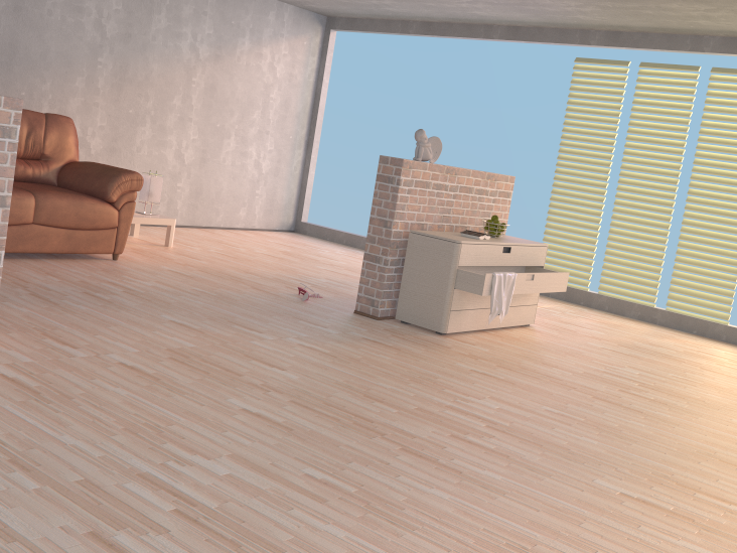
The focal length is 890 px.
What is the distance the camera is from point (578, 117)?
317 inches

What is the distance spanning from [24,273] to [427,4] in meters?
4.39

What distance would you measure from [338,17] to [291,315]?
17.5ft

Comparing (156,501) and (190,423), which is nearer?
(156,501)

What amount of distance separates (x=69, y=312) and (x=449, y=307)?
2240mm

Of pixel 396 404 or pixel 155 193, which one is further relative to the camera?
pixel 155 193

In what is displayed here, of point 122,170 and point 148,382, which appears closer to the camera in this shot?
point 148,382

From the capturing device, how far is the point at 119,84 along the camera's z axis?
8.18 metres

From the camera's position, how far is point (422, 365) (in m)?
4.77

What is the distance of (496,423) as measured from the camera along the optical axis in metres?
3.90

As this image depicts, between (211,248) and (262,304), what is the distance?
92.2 inches

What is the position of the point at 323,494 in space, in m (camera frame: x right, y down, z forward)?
(-0.14, 0.68, 2.85)

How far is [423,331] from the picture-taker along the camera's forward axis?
5674mm

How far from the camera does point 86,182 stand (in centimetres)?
650

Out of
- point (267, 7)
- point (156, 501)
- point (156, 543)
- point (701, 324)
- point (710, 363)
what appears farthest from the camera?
point (267, 7)

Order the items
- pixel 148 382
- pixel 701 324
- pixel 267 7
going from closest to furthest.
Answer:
pixel 148 382
pixel 701 324
pixel 267 7

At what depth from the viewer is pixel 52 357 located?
3.88 meters

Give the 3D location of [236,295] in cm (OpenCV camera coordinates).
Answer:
(-86, 12, 590)

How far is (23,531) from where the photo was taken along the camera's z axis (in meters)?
2.33

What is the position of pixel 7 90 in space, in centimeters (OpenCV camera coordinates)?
(-296, -153, 742)

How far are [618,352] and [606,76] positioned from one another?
299 centimetres

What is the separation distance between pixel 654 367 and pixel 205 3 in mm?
5596

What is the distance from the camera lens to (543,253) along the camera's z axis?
21.0 ft
